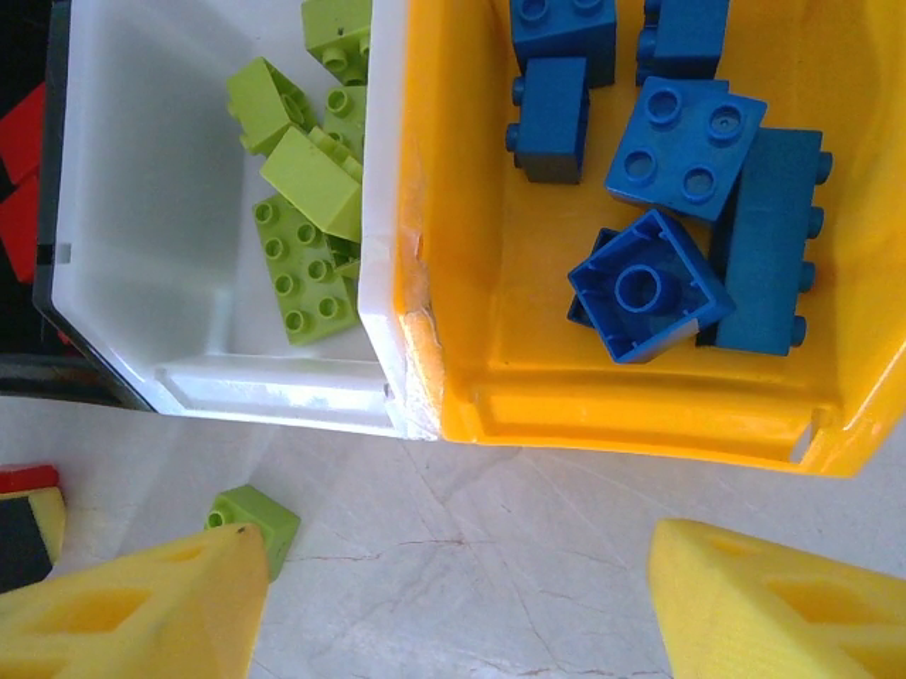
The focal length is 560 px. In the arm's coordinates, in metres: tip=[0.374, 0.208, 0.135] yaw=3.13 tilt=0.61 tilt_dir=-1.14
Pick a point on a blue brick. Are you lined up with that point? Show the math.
Blue brick: at (690, 133)
Spot straight below the gripper: (547, 461)
Offset right in the image ≈ 0.048 m
Offset up in the image ≈ 0.095 m
Image right, in the arm's axes = (cos(yaw), sin(yaw)) = (cos(3.13), sin(3.13)) = (-1.000, 0.012)
Image up, in the arm's axes = (-sin(yaw), cos(yaw)) = (-0.012, -1.000)
Move = offset right × image right + offset up × image up = 0.048 × (-1.000, 0.012) + 0.095 × (-0.012, -1.000) = (-0.049, -0.094) m
New position = tip + move = (0.374, 0.208) + (-0.049, -0.094) = (0.325, 0.114) m
Distance to move = √((-0.049)² + (-0.094)²) = 0.106 m
Lined up (within 0.02 m)? 0.106 ≥ 0.02, so no
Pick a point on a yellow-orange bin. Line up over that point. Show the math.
Yellow-orange bin: at (491, 241)
Spot straight below the gripper: (547, 461)
Offset right in the image ≈ -0.014 m
Offset up in the image ≈ 0.079 m
Image right, in the arm's axes = (cos(yaw), sin(yaw)) = (cos(3.13), sin(3.13)) = (-1.000, 0.012)
Image up, in the arm's axes = (-sin(yaw), cos(yaw)) = (-0.012, -1.000)
Move = offset right × image right + offset up × image up = -0.014 × (-1.000, 0.012) + 0.079 × (-0.012, -1.000) = (0.013, -0.079) m
New position = tip + move = (0.374, 0.208) + (0.013, -0.079) = (0.387, 0.129) m
Distance to move = √(0.013² + (-0.079)²) = 0.080 m
Lined up already (within 0.02 m)? 0.080 ≥ 0.02, so no
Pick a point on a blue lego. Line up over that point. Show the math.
Blue lego: at (649, 290)
Spot straight below the gripper: (547, 461)
Offset right in the image ≈ 0.036 m
Offset up in the image ≈ 0.055 m
Image right, in the arm's axes = (cos(yaw), sin(yaw)) = (cos(3.13), sin(3.13)) = (-1.000, 0.012)
Image up, in the arm's axes = (-sin(yaw), cos(yaw)) = (-0.012, -1.000)
Move = offset right × image right + offset up × image up = 0.036 × (-1.000, 0.012) + 0.055 × (-0.012, -1.000) = (-0.037, -0.055) m
New position = tip + move = (0.374, 0.208) + (-0.037, -0.055) = (0.337, 0.153) m
Distance to move = √((-0.037)² + (-0.055)²) = 0.066 m
Lined up already (within 0.02 m)? 0.066 ≥ 0.02, so no
